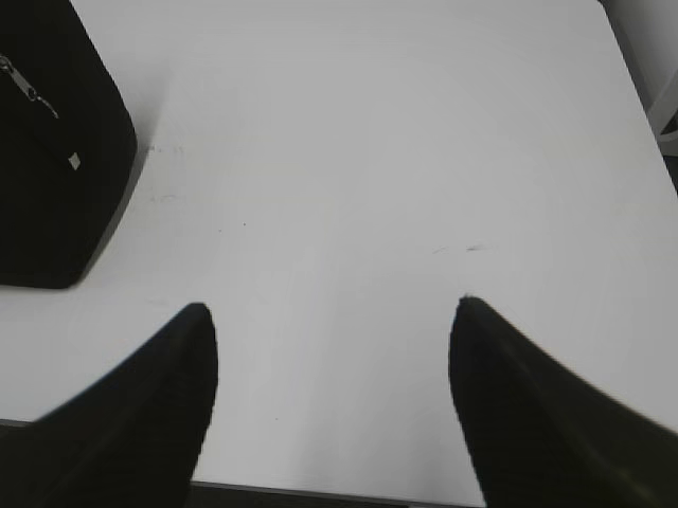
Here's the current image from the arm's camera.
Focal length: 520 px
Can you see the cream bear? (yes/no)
no

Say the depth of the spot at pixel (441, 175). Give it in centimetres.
45.5 cm

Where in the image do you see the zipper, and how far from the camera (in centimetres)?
(29, 89), 31.9 cm

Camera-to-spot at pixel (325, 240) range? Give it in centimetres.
41.4 cm

